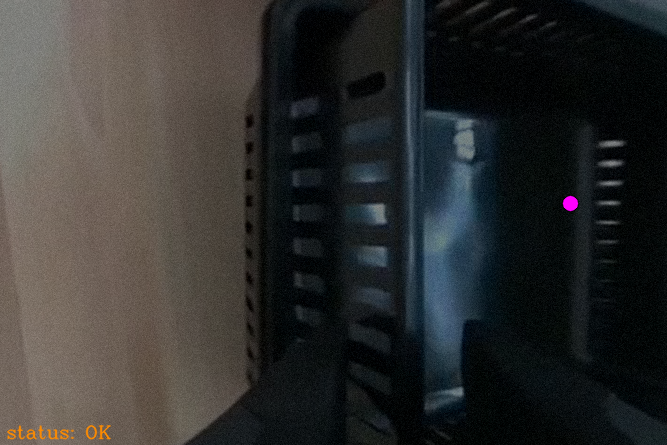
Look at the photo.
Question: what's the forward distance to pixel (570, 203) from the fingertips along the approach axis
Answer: 18.3 cm

